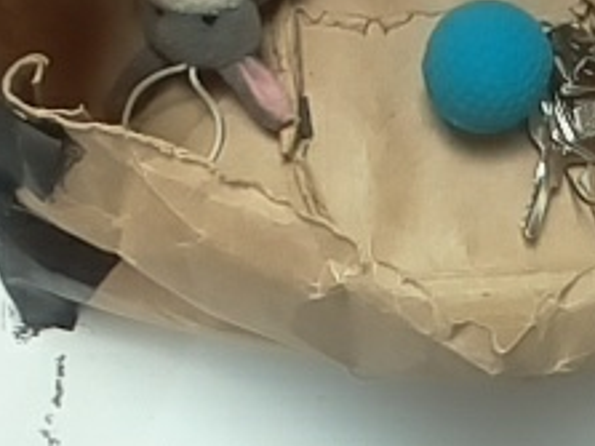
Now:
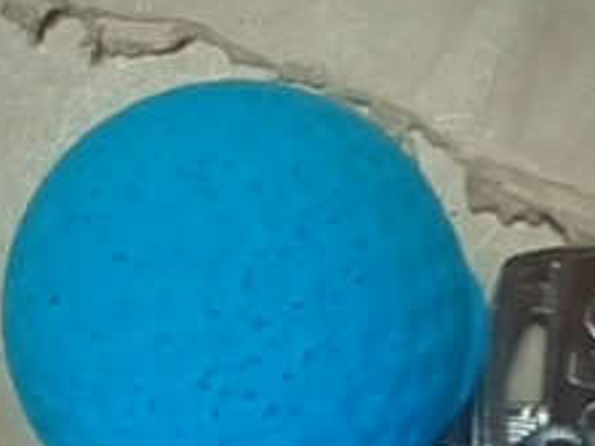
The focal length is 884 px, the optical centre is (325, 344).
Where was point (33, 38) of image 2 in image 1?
[364, 33]
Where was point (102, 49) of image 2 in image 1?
[386, 28]
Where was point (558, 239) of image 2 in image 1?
[549, 28]
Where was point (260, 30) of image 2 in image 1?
[432, 3]
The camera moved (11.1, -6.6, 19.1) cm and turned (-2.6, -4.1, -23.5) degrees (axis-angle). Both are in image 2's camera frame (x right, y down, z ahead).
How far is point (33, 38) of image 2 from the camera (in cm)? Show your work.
In image 1: (364, 33)
Lens distortion: small
Without the rotation = (364, 33) rotated by (2.6, 4.1, 23.5) degrees = (560, 40)
Parallax in x = 560 - 33 = 527 px
Pixels from centre = 560 - 325 = 235 px
Depth = (focal length * move right - pixels from centre * move ahead) / parallax = (884 * 11.1 - 235 * 19.1) / 527 = (9812.4 - 4488.5) / 527 = 5323.9 / 527 = 10.1 cm
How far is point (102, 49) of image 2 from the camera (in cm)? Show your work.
In image 1: (386, 28)
Lens distortion: small
Without the rotation = (386, 28) rotated by (2.6, 4.1, 23.5) degrees = (583, 44)
Parallax in x = 583 - 102 = 481 px
Pixels from centre = 583 - 325 = 258 px
Depth = (focal length * move right - pixels from centre * move ahead) / parallax = (884 * 11.1 - 258 * 19.1) / 481 = (9812.4 - 4927.8) / 481 = 4884.6 / 481 = 10.2 cm
